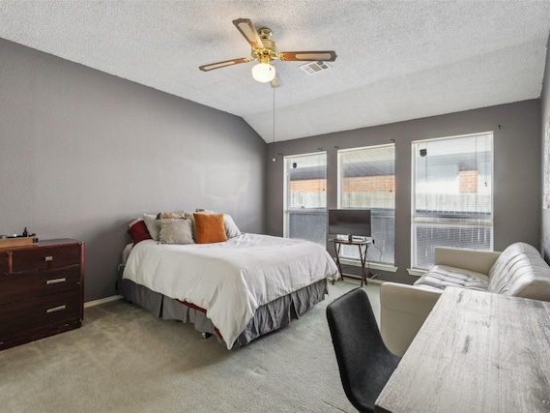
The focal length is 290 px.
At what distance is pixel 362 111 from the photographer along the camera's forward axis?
442 centimetres

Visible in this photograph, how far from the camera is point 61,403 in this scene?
175 cm

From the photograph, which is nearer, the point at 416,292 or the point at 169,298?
the point at 416,292

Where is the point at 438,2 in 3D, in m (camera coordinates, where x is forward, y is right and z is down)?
(2.23, 1.24, -1.55)

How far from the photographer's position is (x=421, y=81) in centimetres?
362

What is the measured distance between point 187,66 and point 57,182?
1.95 meters

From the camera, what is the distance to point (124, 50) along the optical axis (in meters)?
2.94

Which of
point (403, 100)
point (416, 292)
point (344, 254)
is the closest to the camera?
point (416, 292)

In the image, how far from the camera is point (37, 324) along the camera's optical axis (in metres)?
2.51

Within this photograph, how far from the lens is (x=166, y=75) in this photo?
354 centimetres

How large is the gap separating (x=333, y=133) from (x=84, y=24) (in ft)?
12.4

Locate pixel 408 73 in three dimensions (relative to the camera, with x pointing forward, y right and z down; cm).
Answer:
(353, 160, -159)

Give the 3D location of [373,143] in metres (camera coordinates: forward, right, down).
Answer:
(4.67, 1.57, -1.01)

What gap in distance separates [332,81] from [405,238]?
248 centimetres

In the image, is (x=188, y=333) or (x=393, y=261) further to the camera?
(x=393, y=261)

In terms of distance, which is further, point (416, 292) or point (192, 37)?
point (192, 37)

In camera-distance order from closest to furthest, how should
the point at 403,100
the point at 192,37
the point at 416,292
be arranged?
1. the point at 416,292
2. the point at 192,37
3. the point at 403,100

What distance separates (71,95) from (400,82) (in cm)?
395

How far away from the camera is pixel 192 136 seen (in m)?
4.48

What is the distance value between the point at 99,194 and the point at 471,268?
440cm

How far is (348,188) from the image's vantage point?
504 cm

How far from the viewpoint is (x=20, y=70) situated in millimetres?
2828

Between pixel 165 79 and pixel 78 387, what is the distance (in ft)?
11.0
